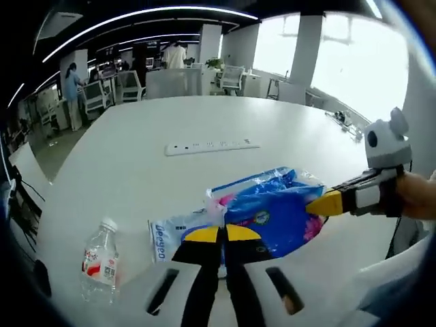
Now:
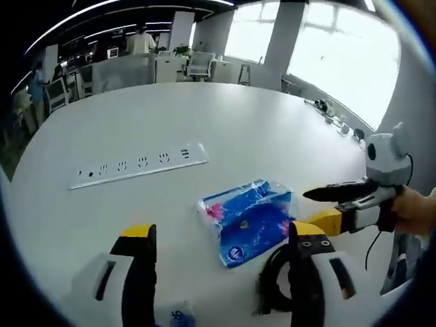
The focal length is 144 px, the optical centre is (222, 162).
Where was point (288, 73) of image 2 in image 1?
[312, 86]
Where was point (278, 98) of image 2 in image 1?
[302, 111]
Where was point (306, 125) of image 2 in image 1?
[323, 131]
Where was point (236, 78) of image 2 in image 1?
[265, 91]
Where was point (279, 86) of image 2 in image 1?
[304, 100]
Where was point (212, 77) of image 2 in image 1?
[242, 89]
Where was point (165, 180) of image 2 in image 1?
[239, 153]
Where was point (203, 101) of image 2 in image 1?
[248, 112]
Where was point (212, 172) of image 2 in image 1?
[263, 151]
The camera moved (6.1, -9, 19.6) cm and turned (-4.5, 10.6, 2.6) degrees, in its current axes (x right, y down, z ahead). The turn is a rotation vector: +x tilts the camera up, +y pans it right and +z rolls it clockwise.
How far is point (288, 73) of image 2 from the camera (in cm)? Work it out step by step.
Match in image 1: (312, 86)
Lens distortion: too large to triangulate
Depth by eye ≈ 198.4 cm
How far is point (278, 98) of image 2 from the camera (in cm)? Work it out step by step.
Match in image 1: (302, 111)
Lens distortion: too large to triangulate
Depth by eye ≈ 81.2 cm
